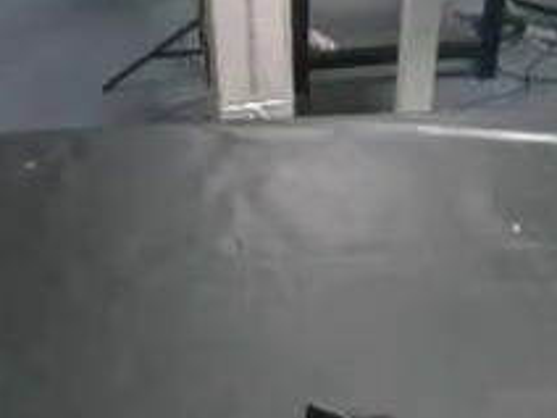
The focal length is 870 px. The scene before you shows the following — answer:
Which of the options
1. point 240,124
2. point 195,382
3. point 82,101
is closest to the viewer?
point 195,382

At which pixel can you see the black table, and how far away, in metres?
[313, 287], 0.436 metres

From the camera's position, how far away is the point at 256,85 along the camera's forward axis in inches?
51.67

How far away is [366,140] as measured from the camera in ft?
1.81

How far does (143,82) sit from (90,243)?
2.07 meters

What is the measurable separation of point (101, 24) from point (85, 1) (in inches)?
10.26

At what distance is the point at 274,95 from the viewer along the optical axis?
1.32 metres

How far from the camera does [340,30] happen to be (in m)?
2.77

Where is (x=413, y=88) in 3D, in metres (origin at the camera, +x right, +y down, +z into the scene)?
(0.219, -0.204, 1.539)

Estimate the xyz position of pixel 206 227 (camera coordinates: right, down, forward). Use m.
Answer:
(-0.041, 0.010, 0.477)

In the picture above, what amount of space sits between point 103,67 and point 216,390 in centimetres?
231.6

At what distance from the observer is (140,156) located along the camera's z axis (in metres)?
0.54

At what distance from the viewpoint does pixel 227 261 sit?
45.3 cm

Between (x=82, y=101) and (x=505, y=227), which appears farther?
(x=82, y=101)

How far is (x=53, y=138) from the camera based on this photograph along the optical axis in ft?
1.84

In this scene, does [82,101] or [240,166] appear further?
[82,101]

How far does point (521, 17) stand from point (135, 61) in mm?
1137

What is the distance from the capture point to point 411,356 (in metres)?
0.40
